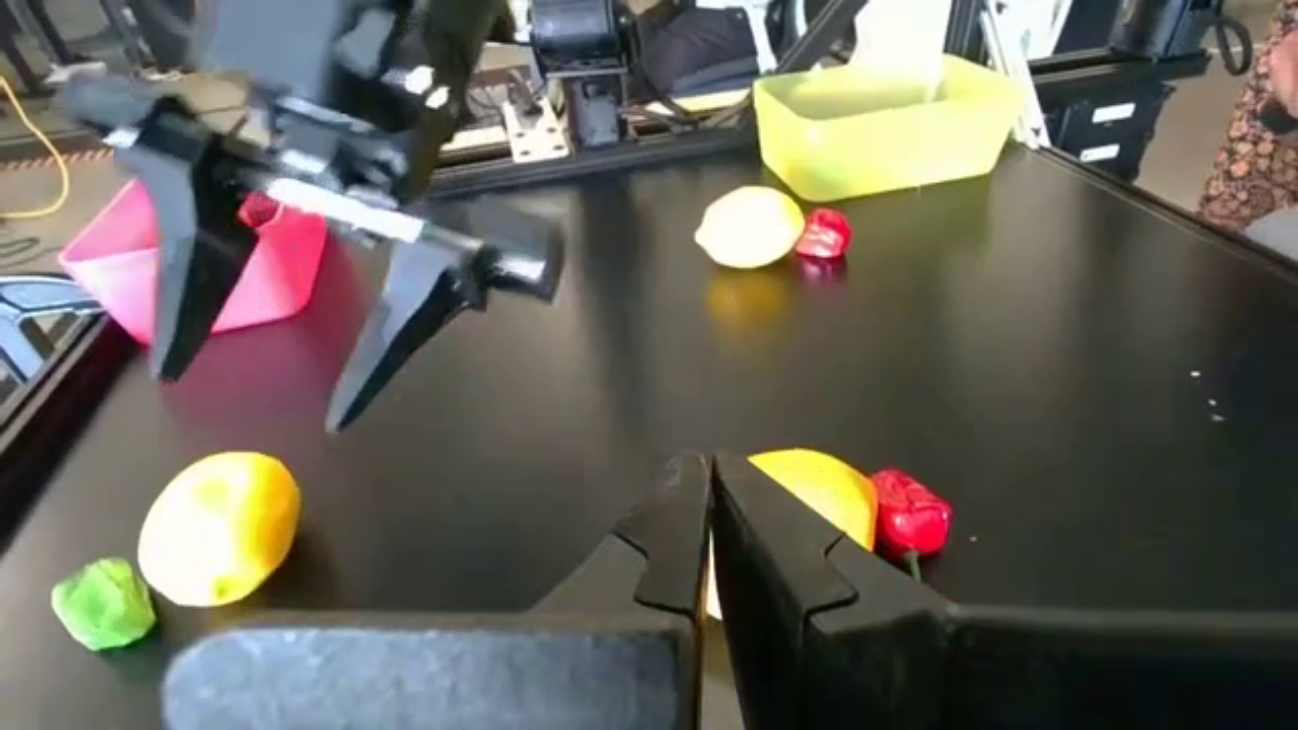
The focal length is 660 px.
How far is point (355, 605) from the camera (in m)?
0.265
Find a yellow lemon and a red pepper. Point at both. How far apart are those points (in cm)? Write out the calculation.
Yellow lemon: pixel (218, 530), depth ≈ 24.9 cm
Red pepper: pixel (913, 530), depth ≈ 25.0 cm
Offset in the image plane ≈ 26.6 cm
Depth offset = 25.0 − 24.9 = 0.1 cm
Straight-line distance = √(offset in the image plane² + depth offset²) = √(26.6² + 0.1²) = 26.6 cm
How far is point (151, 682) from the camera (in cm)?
24.7
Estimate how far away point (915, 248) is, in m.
0.450
